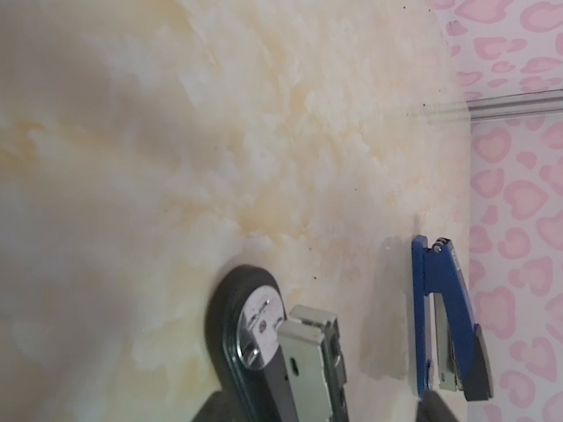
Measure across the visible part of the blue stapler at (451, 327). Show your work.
True size ≈ 14.0 cm
Endpoints: (447, 238), (454, 390)
Size in pixels = √((454 - 447)² + (390 - 238)²) = 152 px
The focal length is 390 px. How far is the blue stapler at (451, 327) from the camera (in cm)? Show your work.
Depth = focal length · true size / size in pixels = 390 · 14.0 / 152 = 35.9 cm
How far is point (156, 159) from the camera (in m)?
0.117
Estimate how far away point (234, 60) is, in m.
0.148
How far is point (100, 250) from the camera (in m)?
0.101
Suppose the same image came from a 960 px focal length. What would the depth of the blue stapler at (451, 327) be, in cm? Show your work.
Depth = focal length · true size / size in pixels = 960 · 14.0 / 152 = 88.4 cm
